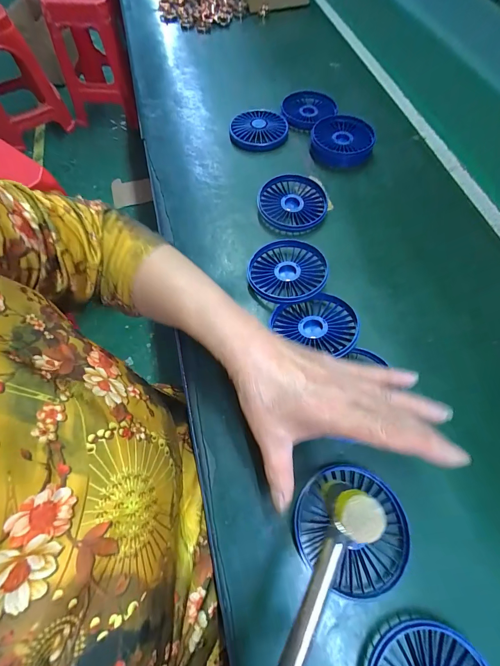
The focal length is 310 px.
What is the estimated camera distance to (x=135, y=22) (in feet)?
2.001

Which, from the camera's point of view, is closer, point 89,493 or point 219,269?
point 89,493

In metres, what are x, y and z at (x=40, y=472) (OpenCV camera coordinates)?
(-0.097, 0.064, 0.141)

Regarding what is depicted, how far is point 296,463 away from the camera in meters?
0.264

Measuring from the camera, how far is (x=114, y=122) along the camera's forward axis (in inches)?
54.44

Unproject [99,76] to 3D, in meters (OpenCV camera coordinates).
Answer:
(-0.624, -1.064, 1.271)

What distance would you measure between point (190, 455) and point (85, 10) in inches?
58.23

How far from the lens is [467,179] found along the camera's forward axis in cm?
43.7

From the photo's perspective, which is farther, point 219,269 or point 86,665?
point 219,269

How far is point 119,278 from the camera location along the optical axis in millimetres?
265

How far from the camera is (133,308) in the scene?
285mm

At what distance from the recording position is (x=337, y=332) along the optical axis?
307 mm

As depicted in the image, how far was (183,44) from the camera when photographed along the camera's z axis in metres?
0.580

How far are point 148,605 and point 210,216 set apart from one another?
1.243 ft

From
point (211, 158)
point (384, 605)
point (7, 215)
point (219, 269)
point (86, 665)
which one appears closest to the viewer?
point (86, 665)

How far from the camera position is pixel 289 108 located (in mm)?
504

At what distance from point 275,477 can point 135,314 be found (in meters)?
0.192

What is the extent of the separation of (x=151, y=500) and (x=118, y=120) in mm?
1681

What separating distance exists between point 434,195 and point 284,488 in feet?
1.431

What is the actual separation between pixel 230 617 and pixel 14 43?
5.294 ft

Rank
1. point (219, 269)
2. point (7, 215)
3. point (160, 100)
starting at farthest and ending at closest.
point (160, 100) > point (219, 269) > point (7, 215)

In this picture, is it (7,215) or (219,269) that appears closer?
(7,215)

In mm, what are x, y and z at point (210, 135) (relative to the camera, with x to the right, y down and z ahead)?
(-61, -301, 466)
